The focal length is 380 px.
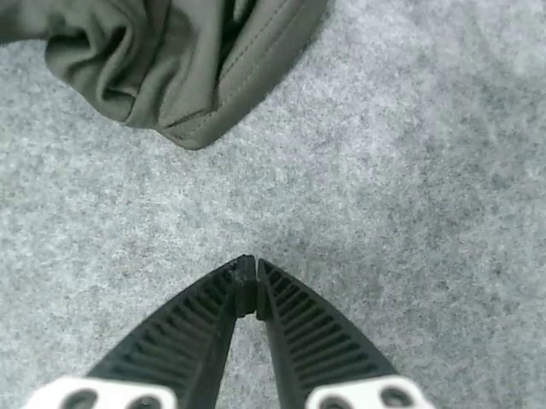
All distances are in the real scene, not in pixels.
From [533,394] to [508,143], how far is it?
8.9cm

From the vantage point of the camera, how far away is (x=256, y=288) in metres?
0.12

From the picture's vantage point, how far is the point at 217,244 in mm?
139

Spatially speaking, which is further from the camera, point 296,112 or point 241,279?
point 296,112

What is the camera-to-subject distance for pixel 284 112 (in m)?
0.14

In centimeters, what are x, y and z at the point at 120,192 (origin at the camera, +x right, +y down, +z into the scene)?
(-5.9, -0.5, 14.2)

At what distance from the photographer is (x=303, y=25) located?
13.3 cm

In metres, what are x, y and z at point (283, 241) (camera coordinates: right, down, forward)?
(0.001, 0.013, 0.139)

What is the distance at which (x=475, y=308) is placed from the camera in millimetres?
136

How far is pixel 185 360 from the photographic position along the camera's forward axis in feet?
0.28

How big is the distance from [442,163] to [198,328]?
10.3 cm

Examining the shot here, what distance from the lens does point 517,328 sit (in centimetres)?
13.5

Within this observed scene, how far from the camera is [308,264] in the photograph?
5.45 inches

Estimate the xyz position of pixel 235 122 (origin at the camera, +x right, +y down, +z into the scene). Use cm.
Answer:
(-1.7, -3.1, 14.2)

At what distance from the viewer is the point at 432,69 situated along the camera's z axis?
145 millimetres

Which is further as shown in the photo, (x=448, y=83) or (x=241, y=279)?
(x=448, y=83)

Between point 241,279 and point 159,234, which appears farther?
point 159,234

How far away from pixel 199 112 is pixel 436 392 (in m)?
0.12

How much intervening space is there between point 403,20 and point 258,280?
11.2 centimetres

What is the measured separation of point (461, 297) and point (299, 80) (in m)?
0.10

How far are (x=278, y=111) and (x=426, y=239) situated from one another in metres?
0.07
